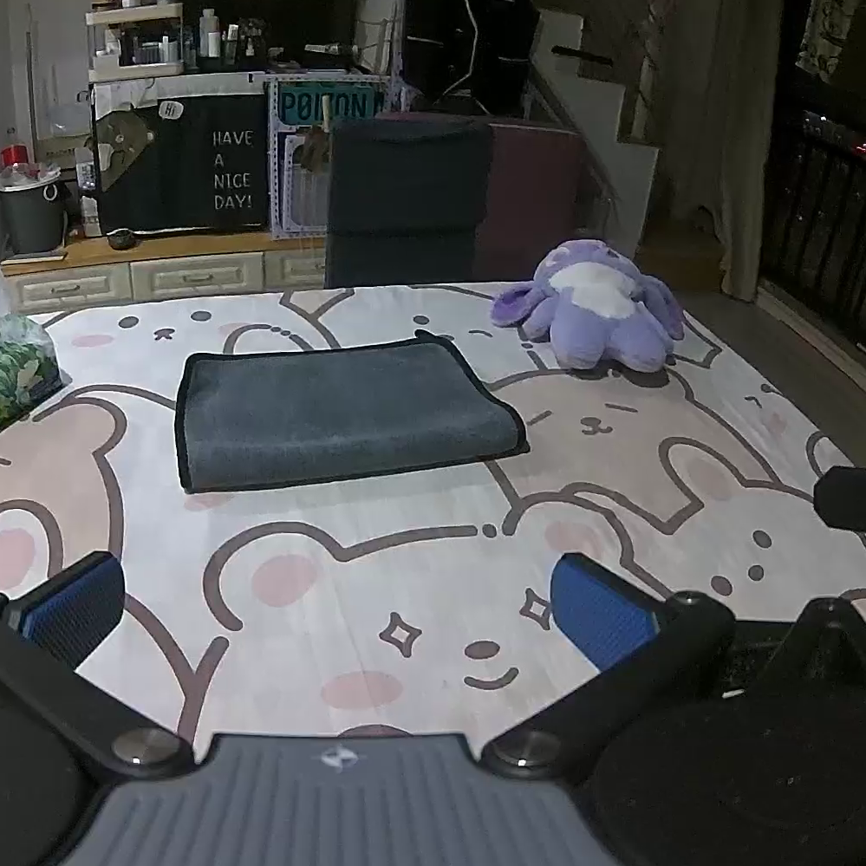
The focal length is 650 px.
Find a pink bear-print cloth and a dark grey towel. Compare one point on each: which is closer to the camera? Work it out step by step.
Pink bear-print cloth: pixel (393, 589), depth ≈ 44.4 cm
Dark grey towel: pixel (340, 412), depth ≈ 59.2 cm
Compare the depths: 44.4 < 59.2
Answer: pink bear-print cloth
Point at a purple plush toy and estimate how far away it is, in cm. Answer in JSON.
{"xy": [595, 317], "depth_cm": 66.8}
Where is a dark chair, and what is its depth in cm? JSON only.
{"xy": [409, 199], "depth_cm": 139.6}
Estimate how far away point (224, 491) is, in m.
0.516
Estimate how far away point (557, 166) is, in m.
2.041
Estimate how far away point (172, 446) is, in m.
0.560
